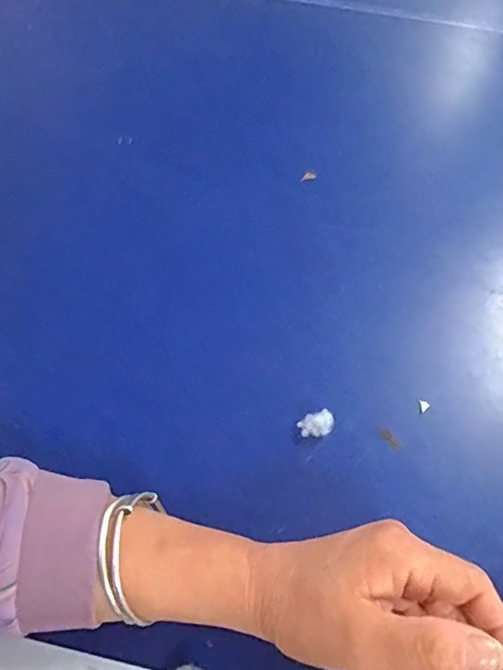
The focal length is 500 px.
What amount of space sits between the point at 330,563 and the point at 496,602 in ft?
0.258

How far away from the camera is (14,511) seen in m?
0.260

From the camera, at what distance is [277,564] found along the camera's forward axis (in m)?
0.261

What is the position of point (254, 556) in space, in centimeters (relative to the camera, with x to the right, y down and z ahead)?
(0.2, 11.9, 26.7)

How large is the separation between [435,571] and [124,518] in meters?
0.162

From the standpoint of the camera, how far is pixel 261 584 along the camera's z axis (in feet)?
0.835

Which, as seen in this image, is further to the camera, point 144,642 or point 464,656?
point 144,642

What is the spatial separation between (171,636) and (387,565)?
0.462 feet

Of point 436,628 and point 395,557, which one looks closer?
point 436,628

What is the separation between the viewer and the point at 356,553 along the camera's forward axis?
24.6 cm

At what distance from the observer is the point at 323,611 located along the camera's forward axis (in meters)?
0.232

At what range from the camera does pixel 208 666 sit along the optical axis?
285 millimetres

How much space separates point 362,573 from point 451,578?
0.043 meters

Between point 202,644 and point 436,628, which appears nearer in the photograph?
point 436,628

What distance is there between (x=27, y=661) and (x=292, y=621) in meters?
0.158

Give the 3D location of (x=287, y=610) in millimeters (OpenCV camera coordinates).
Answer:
(18, 134, 241)

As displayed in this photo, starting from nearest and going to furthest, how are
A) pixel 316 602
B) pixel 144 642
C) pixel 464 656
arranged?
pixel 464 656
pixel 316 602
pixel 144 642

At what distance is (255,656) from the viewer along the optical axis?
0.289 m

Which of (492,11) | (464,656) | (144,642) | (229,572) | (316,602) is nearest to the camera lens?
(464,656)

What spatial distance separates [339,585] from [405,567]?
0.033 metres

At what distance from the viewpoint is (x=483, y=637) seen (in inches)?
8.41

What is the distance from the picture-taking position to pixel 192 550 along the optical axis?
0.264 meters

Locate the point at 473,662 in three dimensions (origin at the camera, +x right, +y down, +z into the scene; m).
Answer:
(0.093, 0.137, 0.208)
